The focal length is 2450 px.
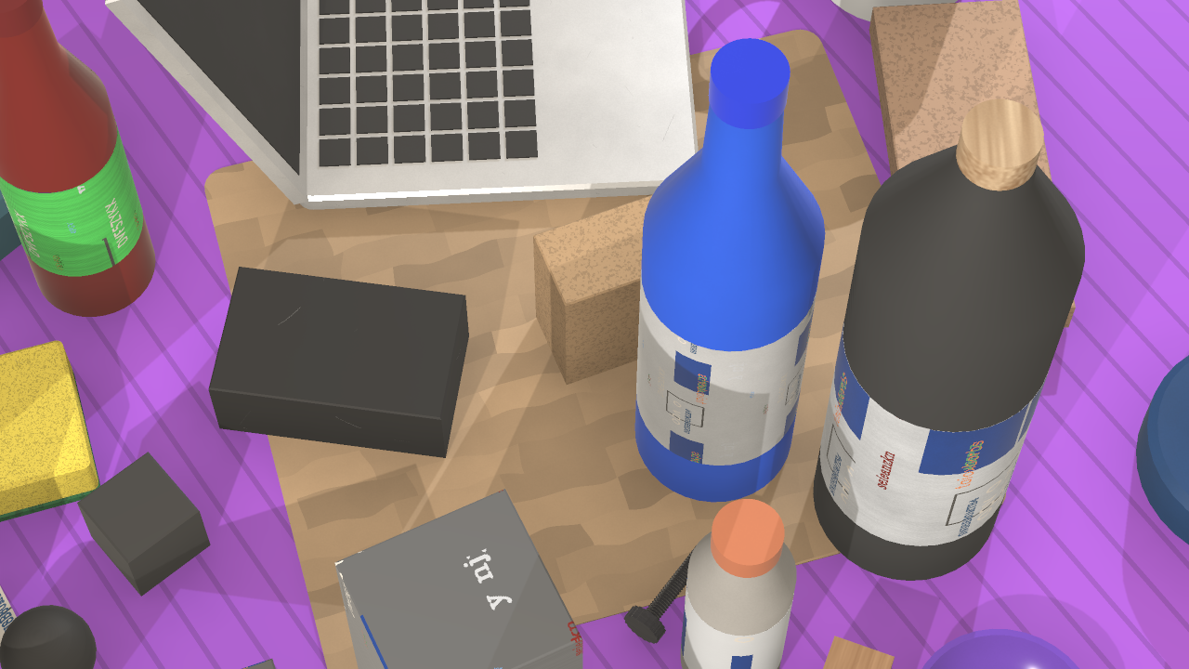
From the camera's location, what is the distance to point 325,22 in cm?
128.4

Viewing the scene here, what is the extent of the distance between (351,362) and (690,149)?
0.22 m

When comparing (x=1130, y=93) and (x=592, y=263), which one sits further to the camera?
(x=1130, y=93)

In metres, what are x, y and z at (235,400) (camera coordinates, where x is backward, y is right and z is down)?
(-1.152, -0.169, 0.031)

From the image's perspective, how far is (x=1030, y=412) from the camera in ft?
3.39

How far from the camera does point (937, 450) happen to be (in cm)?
102.6

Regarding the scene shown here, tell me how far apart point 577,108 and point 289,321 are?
7.86 inches

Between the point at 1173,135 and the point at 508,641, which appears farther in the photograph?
the point at 1173,135

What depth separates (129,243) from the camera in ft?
3.88

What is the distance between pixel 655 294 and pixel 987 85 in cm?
30.8

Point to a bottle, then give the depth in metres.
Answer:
(946, 347), 0.951 metres

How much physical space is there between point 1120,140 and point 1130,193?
0.03 metres

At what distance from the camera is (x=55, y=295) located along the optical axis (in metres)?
1.20

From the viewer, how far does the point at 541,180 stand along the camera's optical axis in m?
1.24

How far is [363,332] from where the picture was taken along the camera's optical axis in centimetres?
116.1

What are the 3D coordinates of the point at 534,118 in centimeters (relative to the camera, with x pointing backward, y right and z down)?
(-125.5, -3.1, -11.1)

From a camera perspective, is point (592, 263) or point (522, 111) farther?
point (522, 111)

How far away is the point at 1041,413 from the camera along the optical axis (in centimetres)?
119.0
